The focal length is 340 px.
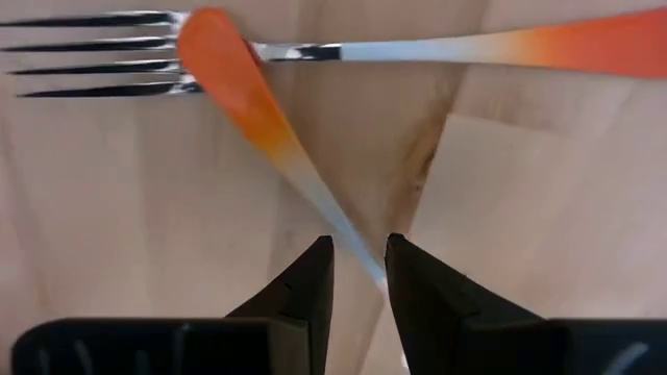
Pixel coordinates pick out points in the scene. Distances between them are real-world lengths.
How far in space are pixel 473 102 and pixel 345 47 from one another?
3.7 centimetres

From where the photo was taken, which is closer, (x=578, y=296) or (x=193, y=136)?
(x=193, y=136)

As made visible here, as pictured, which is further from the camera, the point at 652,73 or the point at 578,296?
the point at 578,296

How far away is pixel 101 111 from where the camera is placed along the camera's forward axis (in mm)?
96

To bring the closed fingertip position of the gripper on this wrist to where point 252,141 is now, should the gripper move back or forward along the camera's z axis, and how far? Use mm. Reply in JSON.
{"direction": "back", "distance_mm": 20}

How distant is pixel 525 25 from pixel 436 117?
30mm

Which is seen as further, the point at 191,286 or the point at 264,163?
the point at 191,286

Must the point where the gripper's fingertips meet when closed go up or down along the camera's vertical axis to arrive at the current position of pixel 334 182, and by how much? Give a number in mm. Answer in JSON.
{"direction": "up", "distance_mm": 20}

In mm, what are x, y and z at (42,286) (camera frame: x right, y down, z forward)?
(-110, 37, 127)

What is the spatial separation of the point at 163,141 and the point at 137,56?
0.023 meters

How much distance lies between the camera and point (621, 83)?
0.087 m

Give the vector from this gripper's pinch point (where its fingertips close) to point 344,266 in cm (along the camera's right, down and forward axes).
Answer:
(-0.6, 0.8, 0.7)

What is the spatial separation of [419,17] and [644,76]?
5.9cm

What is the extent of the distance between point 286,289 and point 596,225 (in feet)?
0.329

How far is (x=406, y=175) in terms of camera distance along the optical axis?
100mm

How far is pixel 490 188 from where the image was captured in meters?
0.101

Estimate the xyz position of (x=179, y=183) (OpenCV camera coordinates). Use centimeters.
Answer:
(-4.7, -0.2, 10.5)

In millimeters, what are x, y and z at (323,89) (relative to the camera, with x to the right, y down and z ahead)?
(-2, -27, 90)

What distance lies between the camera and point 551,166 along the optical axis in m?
0.097

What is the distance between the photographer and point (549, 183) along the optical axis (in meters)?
0.100

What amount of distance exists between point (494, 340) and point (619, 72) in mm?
79

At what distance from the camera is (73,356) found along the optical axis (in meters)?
0.035

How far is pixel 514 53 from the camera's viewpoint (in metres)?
0.083

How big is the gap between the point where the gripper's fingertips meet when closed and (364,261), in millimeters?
8

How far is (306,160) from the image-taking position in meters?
0.092
